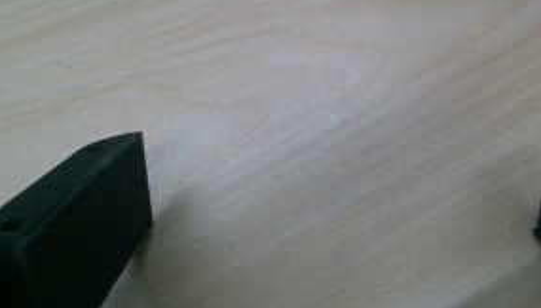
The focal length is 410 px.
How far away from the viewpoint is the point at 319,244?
0.318 feet

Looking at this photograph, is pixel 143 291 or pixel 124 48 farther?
pixel 124 48

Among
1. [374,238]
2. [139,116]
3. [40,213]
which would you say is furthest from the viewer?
[139,116]

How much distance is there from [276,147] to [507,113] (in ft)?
0.207

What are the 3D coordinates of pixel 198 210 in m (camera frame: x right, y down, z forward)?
(-0.017, 0.014, 0.104)

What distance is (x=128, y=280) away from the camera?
0.324ft

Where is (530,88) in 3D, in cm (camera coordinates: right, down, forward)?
(7.2, -1.8, 10.7)

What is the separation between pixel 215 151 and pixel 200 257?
0.089ft

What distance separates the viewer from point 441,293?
0.090m

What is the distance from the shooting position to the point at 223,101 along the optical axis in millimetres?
116

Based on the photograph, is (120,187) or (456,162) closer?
(120,187)

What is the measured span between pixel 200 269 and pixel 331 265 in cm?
3.0

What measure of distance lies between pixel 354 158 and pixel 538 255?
1.88 inches

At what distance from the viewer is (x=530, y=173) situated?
9.8cm

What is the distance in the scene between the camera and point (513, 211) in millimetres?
95

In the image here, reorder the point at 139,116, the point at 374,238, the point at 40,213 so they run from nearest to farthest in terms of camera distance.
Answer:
the point at 40,213
the point at 374,238
the point at 139,116

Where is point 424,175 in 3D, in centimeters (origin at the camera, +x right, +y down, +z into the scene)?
(3.9, 0.5, 10.1)

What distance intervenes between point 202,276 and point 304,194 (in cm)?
3.0

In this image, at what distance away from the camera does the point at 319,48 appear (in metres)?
0.120

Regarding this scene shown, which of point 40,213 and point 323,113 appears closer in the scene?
point 40,213

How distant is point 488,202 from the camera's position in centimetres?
9.6

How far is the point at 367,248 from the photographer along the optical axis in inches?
3.76

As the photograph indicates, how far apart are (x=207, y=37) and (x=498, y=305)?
4.11 inches
